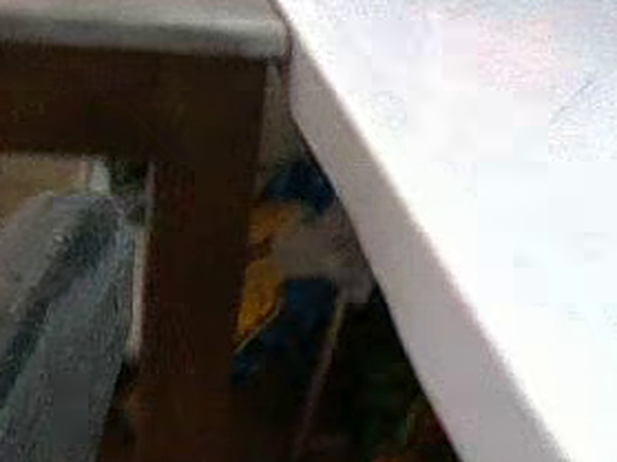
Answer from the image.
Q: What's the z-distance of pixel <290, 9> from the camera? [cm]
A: 52.6cm.
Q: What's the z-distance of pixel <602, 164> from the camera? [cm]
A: 37.0cm.
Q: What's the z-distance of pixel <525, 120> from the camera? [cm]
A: 40.5cm.
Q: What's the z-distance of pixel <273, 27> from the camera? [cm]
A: 47.9cm.
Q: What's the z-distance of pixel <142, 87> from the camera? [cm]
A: 48.3cm.
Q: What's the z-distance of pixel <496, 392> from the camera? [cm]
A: 24.4cm.
